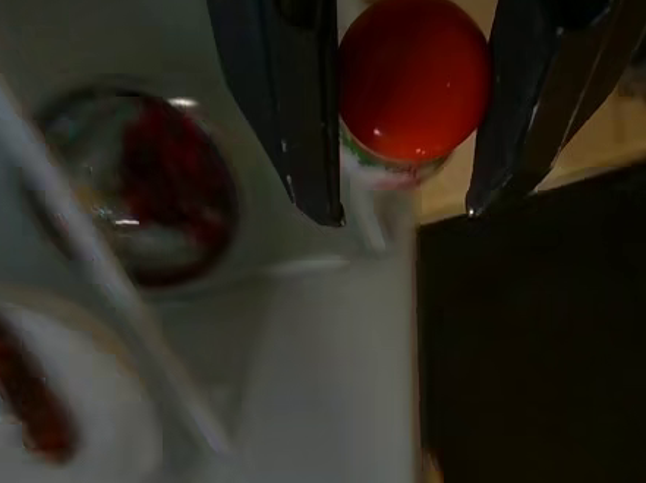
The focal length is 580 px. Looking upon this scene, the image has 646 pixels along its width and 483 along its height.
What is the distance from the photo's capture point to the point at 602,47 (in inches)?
2.72

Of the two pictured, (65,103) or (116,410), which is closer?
(116,410)

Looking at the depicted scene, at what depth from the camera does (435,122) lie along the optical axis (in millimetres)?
87

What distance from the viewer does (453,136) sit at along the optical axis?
8.9 cm

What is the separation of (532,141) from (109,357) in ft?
0.944

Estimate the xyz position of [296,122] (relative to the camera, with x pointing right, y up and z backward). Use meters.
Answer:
(-0.003, 0.016, -0.080)

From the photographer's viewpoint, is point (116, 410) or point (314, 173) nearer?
point (314, 173)

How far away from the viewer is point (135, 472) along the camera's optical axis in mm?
312

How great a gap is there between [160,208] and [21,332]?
0.207 meters

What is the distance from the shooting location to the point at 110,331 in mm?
327

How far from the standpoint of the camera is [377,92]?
8.7 cm

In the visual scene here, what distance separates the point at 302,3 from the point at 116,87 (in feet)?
1.314

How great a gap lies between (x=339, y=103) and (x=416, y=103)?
12mm

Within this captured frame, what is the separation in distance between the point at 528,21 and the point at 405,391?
305mm

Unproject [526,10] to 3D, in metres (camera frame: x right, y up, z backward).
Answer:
(0.025, 0.028, -0.073)

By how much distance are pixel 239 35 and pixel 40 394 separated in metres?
0.306

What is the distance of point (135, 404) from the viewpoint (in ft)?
1.050

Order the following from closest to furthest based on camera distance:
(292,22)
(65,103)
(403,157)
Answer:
(292,22) → (403,157) → (65,103)

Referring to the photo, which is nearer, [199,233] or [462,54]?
[462,54]

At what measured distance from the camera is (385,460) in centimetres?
30.8

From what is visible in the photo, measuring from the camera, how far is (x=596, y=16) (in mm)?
66

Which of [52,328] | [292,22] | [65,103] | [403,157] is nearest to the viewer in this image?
[292,22]

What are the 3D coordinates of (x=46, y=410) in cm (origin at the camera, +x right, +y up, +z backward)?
(-15.4, -9.4, -32.1)
